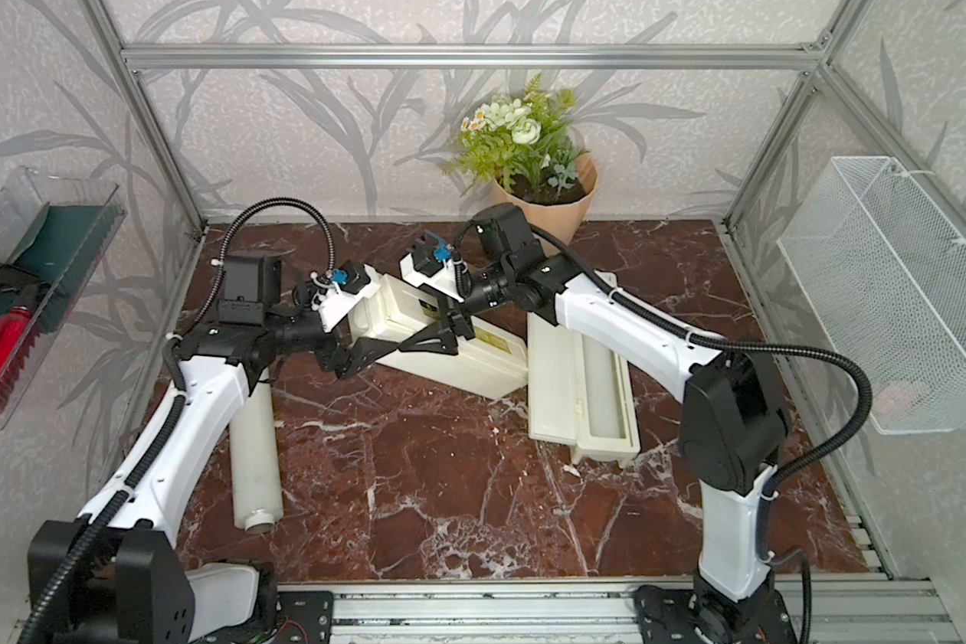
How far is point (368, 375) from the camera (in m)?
0.992
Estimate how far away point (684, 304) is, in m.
1.092
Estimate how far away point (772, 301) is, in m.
1.151
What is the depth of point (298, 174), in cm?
117.9
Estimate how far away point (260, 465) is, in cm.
84.6
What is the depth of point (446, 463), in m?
0.894
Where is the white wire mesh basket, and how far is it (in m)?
(894, 334), 0.870 m
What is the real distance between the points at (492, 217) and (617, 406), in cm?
39.8
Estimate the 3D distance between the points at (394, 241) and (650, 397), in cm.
58.2
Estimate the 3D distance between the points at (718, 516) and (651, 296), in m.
0.565
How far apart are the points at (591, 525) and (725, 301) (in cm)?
53.1
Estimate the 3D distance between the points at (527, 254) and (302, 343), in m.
0.298
